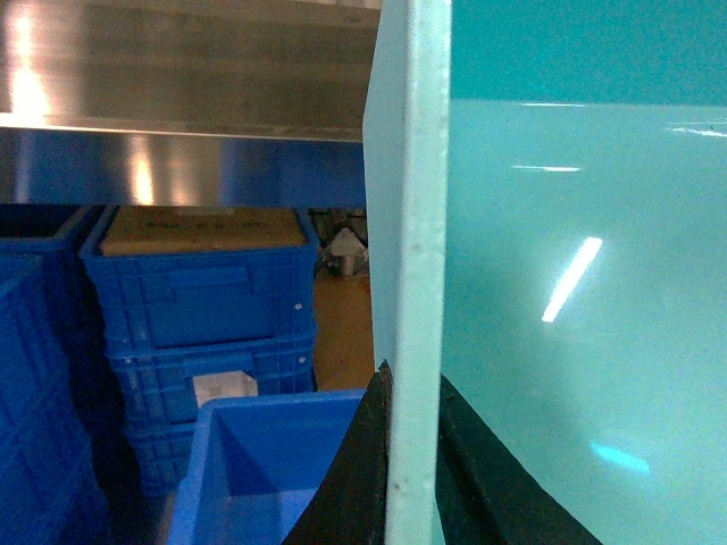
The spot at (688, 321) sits 16.5cm from the camera.
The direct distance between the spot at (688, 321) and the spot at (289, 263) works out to 57.4cm.
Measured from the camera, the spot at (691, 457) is 15.9cm away.
